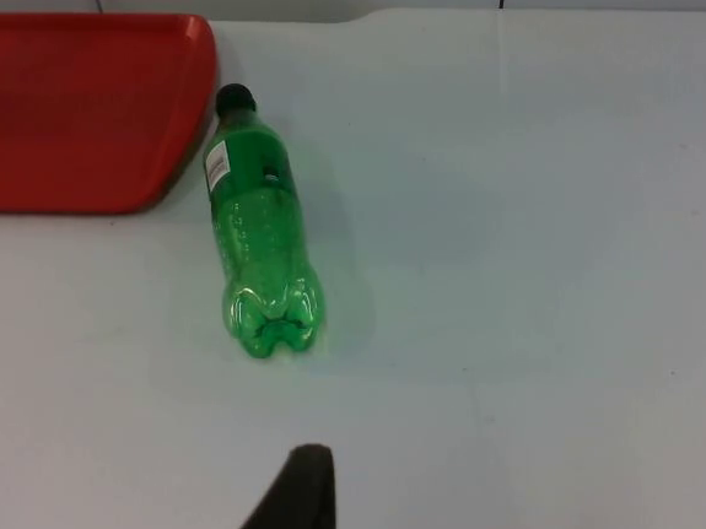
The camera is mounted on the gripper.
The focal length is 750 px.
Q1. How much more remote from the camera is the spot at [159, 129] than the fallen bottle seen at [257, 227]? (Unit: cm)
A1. 15cm

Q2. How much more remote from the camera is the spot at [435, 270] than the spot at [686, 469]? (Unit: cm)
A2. 10cm

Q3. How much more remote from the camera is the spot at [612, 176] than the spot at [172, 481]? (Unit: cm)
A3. 16cm

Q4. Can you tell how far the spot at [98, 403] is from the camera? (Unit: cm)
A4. 46cm

